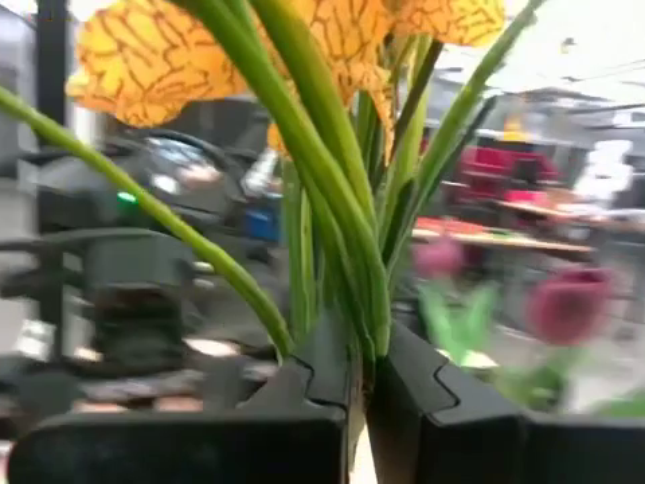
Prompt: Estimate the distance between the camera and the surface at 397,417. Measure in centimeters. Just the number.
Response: 7

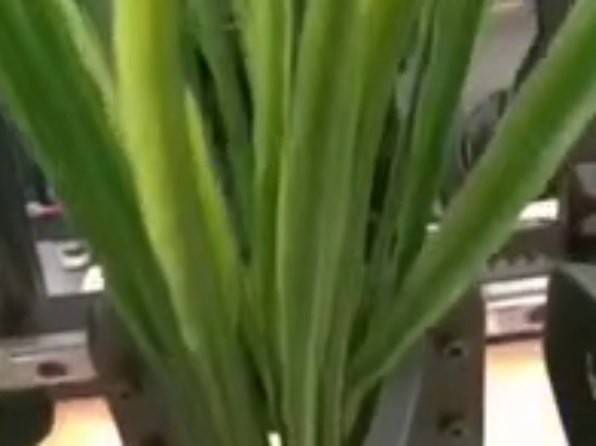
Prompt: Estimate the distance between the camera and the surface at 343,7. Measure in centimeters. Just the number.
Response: 10

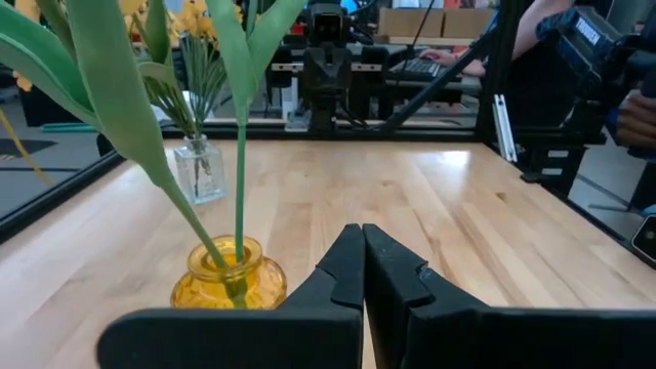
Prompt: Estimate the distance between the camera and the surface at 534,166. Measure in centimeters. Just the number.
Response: 76

